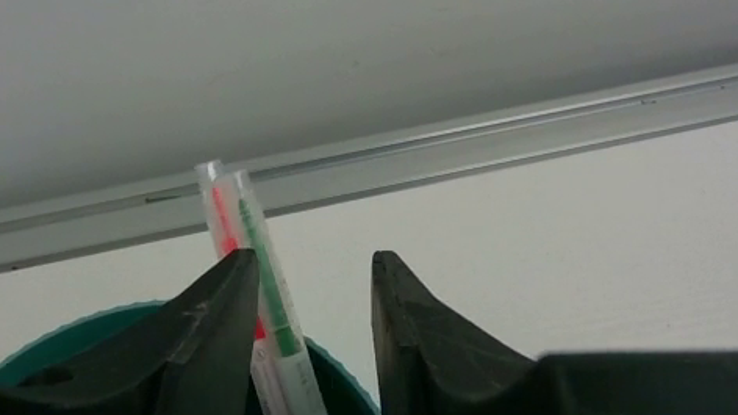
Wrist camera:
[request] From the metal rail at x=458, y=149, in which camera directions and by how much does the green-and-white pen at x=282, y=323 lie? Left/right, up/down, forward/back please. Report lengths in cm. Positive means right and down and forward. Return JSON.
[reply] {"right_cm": -9, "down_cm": 6, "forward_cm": -19}
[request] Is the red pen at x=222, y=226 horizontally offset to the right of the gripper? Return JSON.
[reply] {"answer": false}
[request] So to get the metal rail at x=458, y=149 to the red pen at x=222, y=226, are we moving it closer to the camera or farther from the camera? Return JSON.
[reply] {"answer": "closer"}
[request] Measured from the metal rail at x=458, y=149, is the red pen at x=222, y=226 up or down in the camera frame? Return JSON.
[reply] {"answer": "down"}
